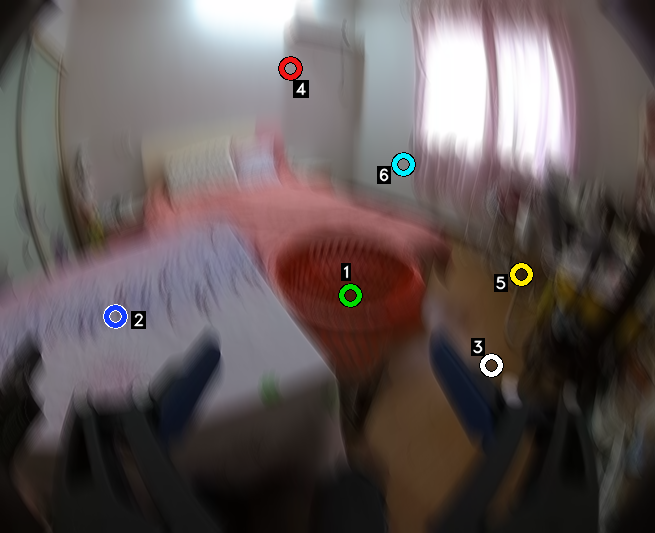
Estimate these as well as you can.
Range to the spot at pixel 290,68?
2.162 m
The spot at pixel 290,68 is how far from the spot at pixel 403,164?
1.725 m
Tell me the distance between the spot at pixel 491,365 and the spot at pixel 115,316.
1.448 m
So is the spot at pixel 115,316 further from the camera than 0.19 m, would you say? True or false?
true
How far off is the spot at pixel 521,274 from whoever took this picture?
1.455 m
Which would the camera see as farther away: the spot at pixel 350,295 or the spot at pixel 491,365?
the spot at pixel 491,365
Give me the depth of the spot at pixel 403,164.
2.665 m
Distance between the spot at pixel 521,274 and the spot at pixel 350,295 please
1.612 m
